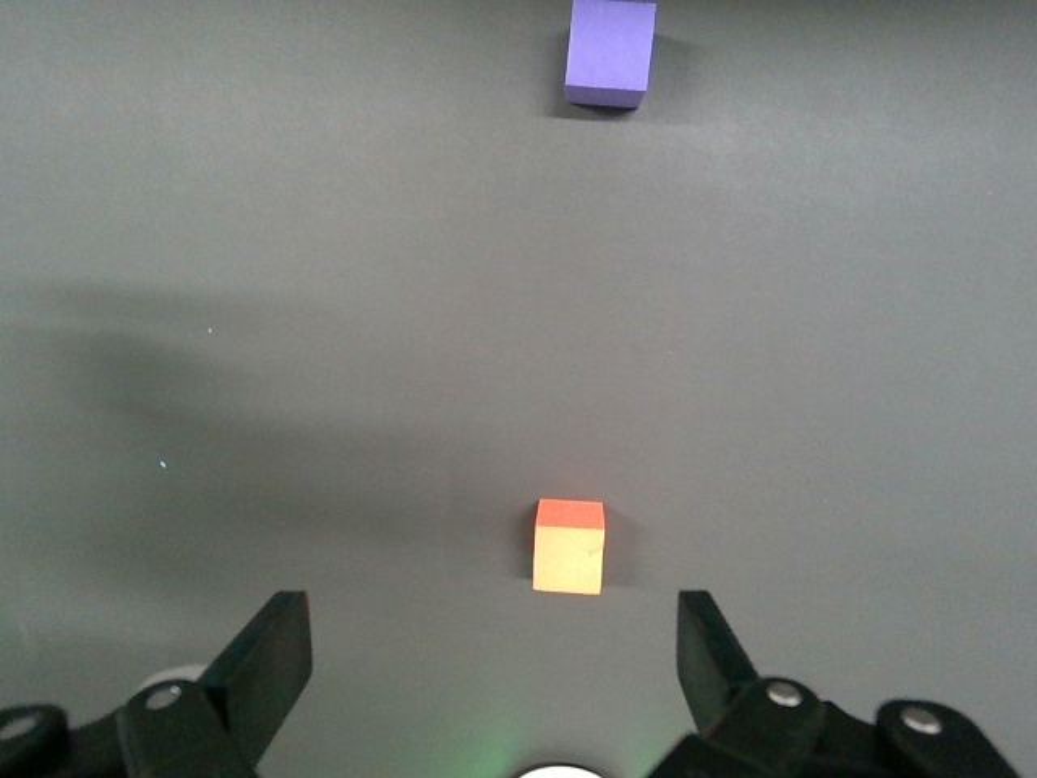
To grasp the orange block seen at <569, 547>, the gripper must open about 0.06 m.
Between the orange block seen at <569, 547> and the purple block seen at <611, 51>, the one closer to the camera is the purple block.
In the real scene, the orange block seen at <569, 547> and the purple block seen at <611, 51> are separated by 0.41 m, point to point.
